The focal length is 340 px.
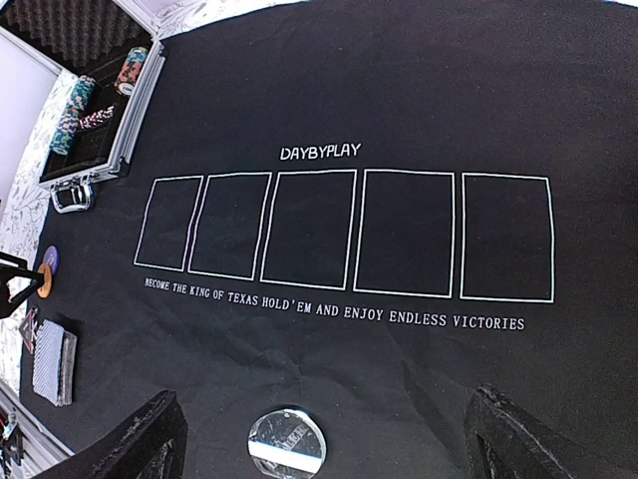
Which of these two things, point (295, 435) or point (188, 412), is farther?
point (188, 412)

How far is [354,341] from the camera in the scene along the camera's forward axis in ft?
0.77

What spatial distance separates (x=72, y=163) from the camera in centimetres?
40.8

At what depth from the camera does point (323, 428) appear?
0.22 metres

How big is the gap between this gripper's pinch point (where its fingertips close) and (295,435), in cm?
16.3

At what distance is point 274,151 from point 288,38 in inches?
6.00

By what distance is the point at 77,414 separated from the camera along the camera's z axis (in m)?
0.30

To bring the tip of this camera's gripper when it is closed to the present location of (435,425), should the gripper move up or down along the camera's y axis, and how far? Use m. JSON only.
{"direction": "down", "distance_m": 0.077}

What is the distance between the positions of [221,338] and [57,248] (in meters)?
0.32

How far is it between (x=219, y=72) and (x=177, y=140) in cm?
9.6

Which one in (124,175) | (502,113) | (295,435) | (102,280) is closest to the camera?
(295,435)

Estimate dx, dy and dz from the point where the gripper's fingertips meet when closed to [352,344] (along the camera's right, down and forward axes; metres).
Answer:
(0.021, 0.024, 0.141)

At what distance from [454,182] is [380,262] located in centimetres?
8.4

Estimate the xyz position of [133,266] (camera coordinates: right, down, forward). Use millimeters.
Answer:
(-197, 31, 318)

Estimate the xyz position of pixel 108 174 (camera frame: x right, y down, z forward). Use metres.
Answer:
(-0.258, -0.076, 0.351)

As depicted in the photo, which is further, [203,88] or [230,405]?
[203,88]

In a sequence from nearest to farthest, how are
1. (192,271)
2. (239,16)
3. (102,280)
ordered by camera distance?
(192,271)
(102,280)
(239,16)

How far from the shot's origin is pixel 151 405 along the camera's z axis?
79 mm

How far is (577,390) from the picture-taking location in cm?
17.4

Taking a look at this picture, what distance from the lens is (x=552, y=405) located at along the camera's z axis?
0.583 ft

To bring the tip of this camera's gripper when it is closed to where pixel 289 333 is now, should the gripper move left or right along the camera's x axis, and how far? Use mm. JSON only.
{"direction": "left", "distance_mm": 25}

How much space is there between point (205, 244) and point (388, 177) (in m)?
0.17

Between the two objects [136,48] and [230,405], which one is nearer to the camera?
[230,405]

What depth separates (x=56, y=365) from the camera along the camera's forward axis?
290 millimetres

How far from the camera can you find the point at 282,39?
0.34m

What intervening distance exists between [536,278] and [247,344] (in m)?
0.22

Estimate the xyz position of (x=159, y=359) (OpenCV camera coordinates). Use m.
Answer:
(-0.150, 0.114, 0.279)
